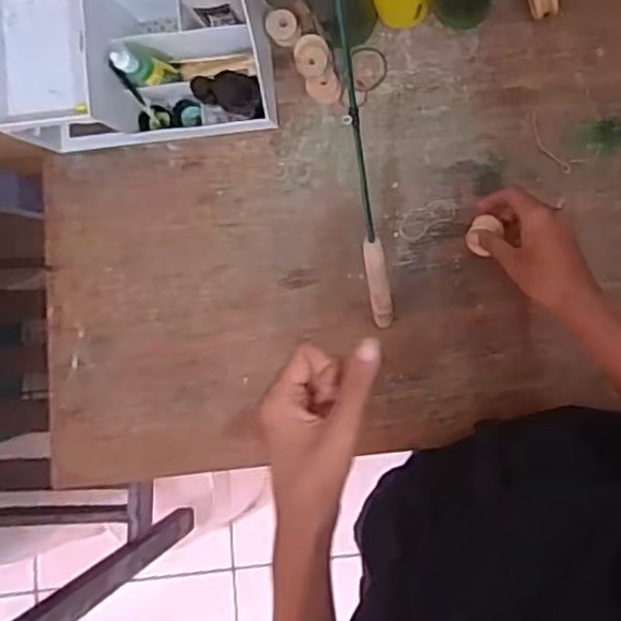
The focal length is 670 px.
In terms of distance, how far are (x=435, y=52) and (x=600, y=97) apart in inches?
7.15

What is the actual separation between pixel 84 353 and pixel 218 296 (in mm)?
145

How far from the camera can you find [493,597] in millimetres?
395

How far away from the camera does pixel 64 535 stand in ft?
4.980

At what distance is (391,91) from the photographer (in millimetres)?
690

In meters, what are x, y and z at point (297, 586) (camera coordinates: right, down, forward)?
(0.000, 0.168, 0.455)

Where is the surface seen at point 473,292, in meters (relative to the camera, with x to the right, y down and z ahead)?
(0.170, -0.019, 0.669)

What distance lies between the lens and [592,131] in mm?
630

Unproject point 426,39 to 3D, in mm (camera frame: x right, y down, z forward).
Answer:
(124, -290, 677)

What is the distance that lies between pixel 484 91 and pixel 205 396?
423 millimetres

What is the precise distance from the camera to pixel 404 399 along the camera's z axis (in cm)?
69.1

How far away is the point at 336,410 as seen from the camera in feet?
1.510

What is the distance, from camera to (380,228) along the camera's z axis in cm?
68.8

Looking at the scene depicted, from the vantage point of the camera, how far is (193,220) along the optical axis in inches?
28.91

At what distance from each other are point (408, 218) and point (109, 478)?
39.2 centimetres

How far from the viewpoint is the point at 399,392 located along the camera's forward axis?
691mm
